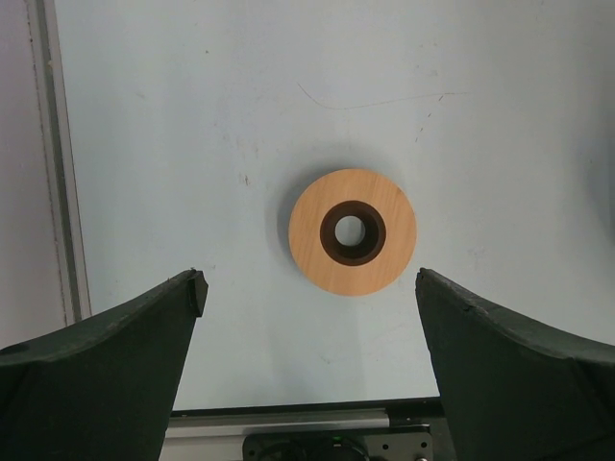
Is the point at column 33, row 398 out past 4 cm from the camera? True or false? -> true
Is the point at column 30, row 358 out past 15 cm from the camera? True or false? -> false
Is the point at column 458, row 324 out past 18 cm from the camera? True or false? -> false
Is the point at column 304, row 31 out past 14 cm from the camera? True or false? -> true
Is the point at column 202, row 382 out past 20 cm from the camera? True or false? -> true
Is the point at column 85, row 391 out past 20 cm from the camera? True or false? -> false
